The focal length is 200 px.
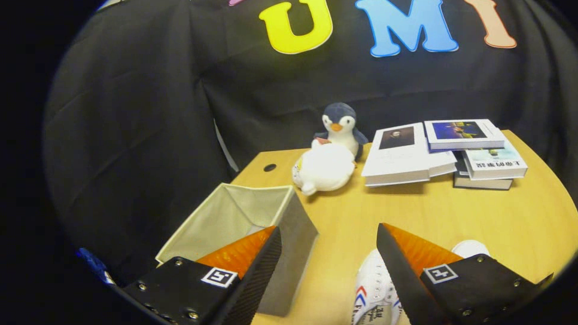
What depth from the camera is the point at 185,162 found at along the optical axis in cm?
94.8

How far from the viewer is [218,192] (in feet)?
1.459

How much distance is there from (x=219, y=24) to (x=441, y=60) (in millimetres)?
1043

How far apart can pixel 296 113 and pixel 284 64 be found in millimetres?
265

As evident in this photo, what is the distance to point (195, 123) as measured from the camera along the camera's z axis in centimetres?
96.5

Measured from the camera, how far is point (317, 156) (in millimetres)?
523

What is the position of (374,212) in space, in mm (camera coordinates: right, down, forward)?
(192, 137, 411)

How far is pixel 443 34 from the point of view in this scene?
1.260 ft

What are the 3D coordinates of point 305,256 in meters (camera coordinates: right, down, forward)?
(0.024, 0.224, 0.363)

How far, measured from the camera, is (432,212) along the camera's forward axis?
33.0 centimetres

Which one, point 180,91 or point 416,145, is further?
point 180,91

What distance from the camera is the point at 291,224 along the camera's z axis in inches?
12.58

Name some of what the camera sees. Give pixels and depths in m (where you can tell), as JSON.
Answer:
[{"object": "grey fabric storage box", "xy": [239, 229], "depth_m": 0.478}, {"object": "white shoe", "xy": [374, 303]}, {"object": "wooden table", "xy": [478, 221], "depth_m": 0.240}, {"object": "penguin plush", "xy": [341, 125], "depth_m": 0.552}, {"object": "white plush toy", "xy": [323, 167], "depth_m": 0.505}]

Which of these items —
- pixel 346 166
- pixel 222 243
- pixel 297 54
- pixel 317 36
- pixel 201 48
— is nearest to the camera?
pixel 222 243

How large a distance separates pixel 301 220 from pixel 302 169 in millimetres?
207

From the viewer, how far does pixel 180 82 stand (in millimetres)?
849

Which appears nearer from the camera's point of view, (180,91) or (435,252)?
(435,252)

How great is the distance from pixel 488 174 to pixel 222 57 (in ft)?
3.849
